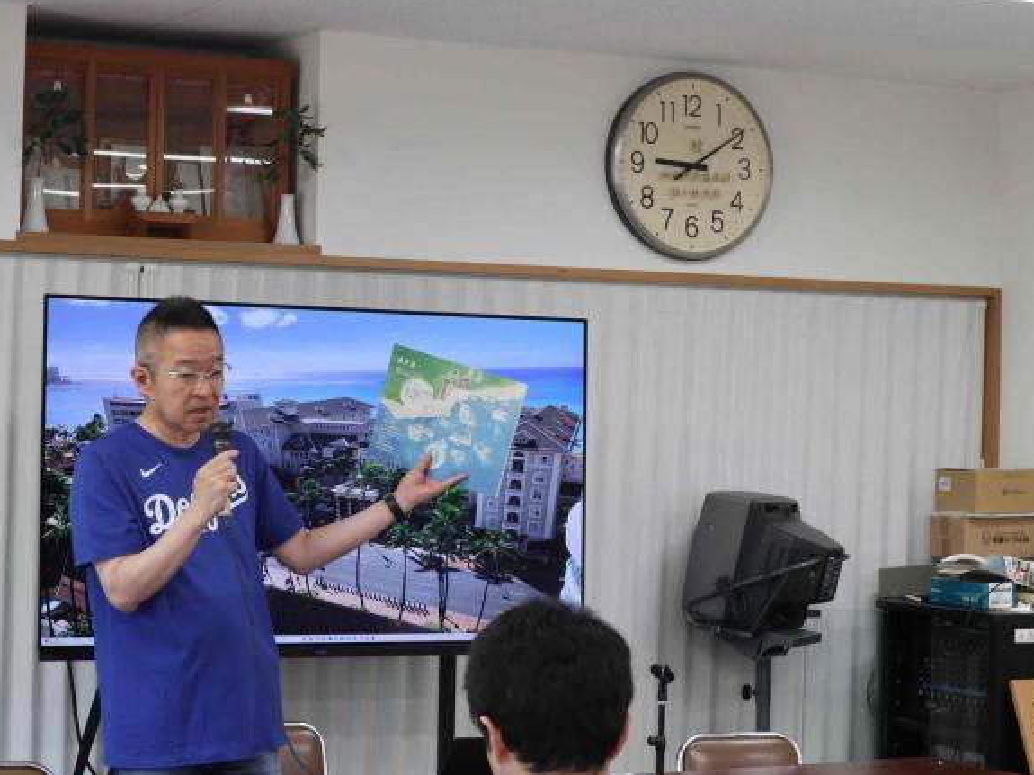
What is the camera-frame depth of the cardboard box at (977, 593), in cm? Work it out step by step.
Edges: (929, 589), (1016, 598)
Physical size across the view ~ 29.6 cm
Size in the image = sqrt((1016 - 929)**2 + (598 - 589)**2) = 87 px
Focal length ~ 1900 px
Depth = focal length * physical size / size in the image = 1900 * 29.6 / 87 = 646.4 cm
